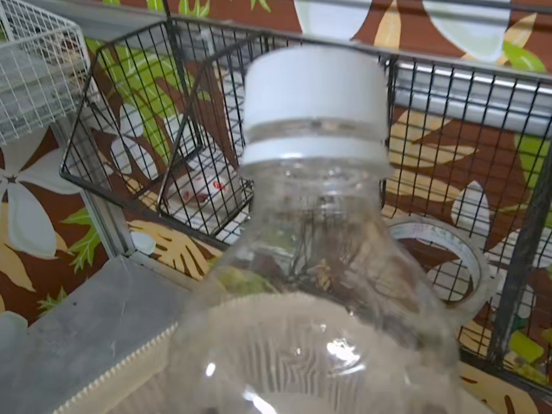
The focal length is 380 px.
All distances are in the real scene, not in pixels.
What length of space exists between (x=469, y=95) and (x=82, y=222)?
659 mm

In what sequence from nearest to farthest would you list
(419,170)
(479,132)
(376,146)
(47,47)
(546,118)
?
1. (376,146)
2. (546,118)
3. (479,132)
4. (419,170)
5. (47,47)

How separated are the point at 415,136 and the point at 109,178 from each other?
0.532m

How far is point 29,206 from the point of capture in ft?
2.055

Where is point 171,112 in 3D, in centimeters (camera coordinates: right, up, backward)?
(-12.5, 10.9, -49.4)

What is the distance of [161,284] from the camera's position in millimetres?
672

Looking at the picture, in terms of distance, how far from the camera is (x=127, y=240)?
2.462 ft

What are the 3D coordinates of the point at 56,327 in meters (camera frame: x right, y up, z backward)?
(-0.331, -0.174, -0.626)

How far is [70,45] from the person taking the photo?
44.9 cm

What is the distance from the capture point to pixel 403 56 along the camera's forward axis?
0.258 metres

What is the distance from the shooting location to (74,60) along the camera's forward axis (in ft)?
1.461

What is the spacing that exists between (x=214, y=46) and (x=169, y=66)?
4.66 inches

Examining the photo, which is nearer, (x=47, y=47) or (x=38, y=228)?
(x=47, y=47)

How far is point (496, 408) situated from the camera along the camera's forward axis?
1.431 feet

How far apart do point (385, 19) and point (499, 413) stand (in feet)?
1.441

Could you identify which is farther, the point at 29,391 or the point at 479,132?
the point at 29,391

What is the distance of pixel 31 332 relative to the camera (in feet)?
2.044

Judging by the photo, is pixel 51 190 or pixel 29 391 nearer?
pixel 29 391

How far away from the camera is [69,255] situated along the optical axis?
70.4cm

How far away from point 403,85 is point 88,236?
0.632 m

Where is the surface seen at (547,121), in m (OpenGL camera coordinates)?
(0.172, 0.050, -0.226)

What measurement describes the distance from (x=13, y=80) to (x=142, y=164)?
207 mm

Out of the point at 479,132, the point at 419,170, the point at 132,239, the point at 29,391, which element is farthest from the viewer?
the point at 132,239
